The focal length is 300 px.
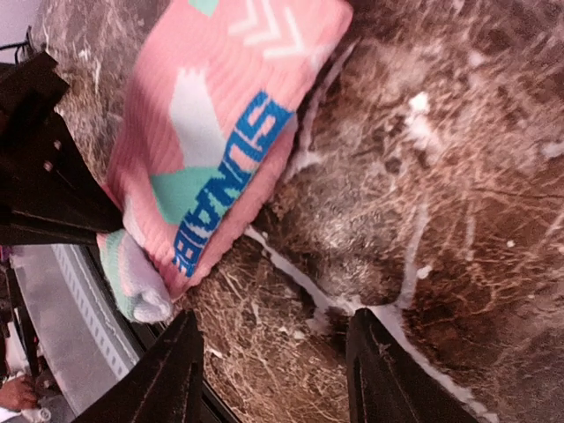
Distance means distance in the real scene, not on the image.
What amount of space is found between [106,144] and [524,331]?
25.2 centimetres

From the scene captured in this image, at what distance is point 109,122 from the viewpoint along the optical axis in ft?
0.61

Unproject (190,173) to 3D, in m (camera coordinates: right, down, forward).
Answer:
(-0.032, -0.015, 0.112)

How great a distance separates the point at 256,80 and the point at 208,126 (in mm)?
25

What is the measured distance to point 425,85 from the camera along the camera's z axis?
0.271 feet

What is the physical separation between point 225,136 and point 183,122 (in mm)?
20

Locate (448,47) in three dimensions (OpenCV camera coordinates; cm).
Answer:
(5.7, -5.3, 7.6)

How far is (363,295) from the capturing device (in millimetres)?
102

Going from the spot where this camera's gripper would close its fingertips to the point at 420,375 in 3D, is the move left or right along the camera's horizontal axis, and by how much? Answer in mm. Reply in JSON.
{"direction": "right", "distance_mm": 27}

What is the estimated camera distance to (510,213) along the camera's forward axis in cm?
7.2

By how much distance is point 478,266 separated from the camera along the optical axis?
0.08 metres

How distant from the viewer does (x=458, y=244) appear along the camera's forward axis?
8.2 centimetres

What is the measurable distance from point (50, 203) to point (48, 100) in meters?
0.05

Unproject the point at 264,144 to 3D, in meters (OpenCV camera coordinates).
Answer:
(-0.003, -0.022, 0.094)

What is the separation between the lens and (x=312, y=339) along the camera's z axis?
0.12 m

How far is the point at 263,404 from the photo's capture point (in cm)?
13.5

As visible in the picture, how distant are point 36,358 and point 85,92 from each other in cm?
79.7

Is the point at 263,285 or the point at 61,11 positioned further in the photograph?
the point at 61,11

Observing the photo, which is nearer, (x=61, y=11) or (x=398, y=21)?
(x=398, y=21)

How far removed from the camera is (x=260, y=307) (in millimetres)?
128

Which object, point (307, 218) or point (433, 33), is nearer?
point (433, 33)

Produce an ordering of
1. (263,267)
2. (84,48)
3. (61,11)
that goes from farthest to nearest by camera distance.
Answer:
(61,11) > (84,48) > (263,267)

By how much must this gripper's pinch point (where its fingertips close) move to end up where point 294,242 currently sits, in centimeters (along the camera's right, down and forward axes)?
(0.7, -1.8, 3.5)

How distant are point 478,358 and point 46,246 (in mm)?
424

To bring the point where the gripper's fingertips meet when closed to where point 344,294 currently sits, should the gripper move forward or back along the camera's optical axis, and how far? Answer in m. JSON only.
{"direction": "forward", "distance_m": 0.026}

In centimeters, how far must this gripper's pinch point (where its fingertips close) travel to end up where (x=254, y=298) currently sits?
5.0

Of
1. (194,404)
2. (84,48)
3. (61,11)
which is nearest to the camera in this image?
(194,404)
